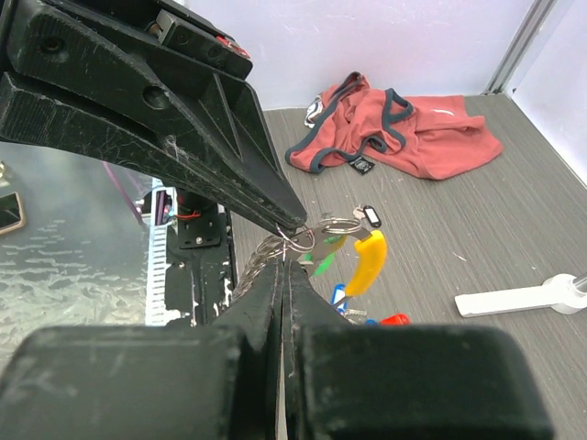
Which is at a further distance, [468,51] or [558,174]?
[468,51]

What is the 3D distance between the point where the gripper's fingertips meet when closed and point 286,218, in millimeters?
23

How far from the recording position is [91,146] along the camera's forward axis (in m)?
0.136

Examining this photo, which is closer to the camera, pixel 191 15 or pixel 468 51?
pixel 191 15

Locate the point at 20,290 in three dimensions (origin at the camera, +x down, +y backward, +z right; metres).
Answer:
(0.099, -0.536, -0.403)

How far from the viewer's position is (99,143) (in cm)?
13.6

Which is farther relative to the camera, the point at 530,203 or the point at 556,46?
the point at 556,46

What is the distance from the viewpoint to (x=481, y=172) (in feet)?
2.365

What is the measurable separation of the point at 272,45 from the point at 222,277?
1.637 ft

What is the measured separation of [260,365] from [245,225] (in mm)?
583

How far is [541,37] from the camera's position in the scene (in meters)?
0.790

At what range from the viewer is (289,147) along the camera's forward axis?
744 millimetres

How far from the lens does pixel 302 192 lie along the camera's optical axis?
26.42 inches

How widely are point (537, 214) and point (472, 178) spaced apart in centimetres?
13.1

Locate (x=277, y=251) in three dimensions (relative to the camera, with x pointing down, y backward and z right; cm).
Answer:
(1.3, -16.8, -0.5)

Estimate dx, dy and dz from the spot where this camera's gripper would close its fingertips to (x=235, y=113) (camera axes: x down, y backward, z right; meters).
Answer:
(-0.075, -0.035, -0.025)

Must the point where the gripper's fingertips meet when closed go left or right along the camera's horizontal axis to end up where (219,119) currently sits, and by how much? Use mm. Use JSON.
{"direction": "left", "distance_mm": 29}

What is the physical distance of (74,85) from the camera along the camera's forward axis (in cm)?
11.9

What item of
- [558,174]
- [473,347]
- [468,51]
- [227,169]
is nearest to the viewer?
[473,347]

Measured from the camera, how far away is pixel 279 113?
0.807 m

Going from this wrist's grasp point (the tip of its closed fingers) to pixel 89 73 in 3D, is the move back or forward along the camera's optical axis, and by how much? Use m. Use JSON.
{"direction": "back", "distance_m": 0.032}

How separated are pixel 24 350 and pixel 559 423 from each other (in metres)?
0.620

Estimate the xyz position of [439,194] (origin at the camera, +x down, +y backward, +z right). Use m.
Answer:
(-0.056, -0.682, 0.287)

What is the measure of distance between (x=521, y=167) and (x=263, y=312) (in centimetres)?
82.0

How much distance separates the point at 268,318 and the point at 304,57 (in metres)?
0.800

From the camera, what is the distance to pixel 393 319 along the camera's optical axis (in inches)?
20.93

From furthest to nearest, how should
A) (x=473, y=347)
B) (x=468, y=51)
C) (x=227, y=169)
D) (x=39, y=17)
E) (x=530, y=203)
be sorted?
(x=468, y=51), (x=530, y=203), (x=227, y=169), (x=39, y=17), (x=473, y=347)
